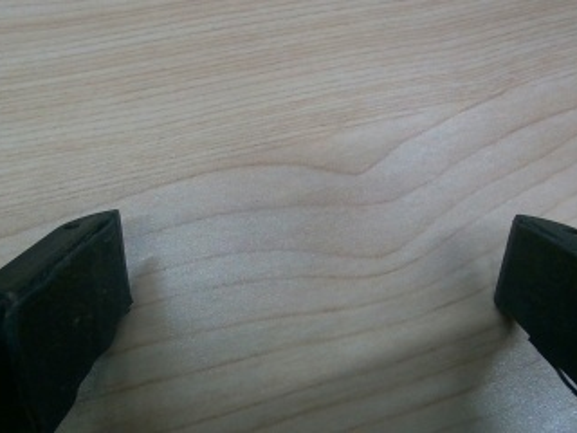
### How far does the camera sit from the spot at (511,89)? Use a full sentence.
The range from the camera to the spot at (511,89) is 5.7 in.

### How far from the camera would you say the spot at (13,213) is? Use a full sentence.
From where the picture was taken, the spot at (13,213) is about 4.5 in away.

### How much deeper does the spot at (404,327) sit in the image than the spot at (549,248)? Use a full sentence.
Depth-wise, the spot at (404,327) exceeds the spot at (549,248) by 1.3 in.

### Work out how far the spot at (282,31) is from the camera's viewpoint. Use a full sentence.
The distance from the camera to the spot at (282,31) is 5.9 in.

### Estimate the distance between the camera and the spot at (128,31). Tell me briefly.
The depth of the spot at (128,31) is 5.8 in.

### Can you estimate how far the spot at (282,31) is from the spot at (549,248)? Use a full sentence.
Measured in 3D, the distance from the spot at (549,248) to the spot at (282,31) is 4.7 in.

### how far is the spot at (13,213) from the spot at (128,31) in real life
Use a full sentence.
In the real scene, the spot at (128,31) and the spot at (13,213) are separated by 3.1 in, point to point.

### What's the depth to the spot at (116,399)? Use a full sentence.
The camera sees the spot at (116,399) at a depth of 3.9 in.

